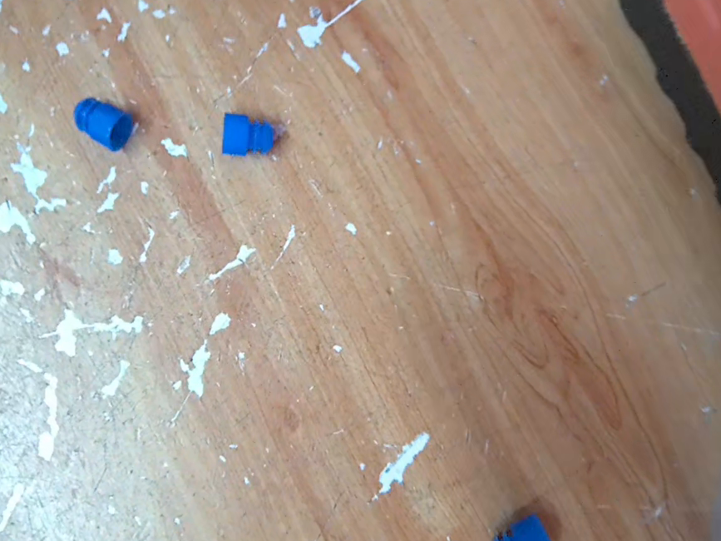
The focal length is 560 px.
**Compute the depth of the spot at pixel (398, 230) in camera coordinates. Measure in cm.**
24.1 centimeters.

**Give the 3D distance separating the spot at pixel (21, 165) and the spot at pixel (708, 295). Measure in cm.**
29.7 centimeters.

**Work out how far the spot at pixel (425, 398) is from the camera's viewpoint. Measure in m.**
0.236 meters.

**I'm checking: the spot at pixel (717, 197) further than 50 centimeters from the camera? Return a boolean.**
False

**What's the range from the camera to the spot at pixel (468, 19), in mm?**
254 millimeters.

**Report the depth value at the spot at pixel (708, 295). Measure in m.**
0.256 meters.

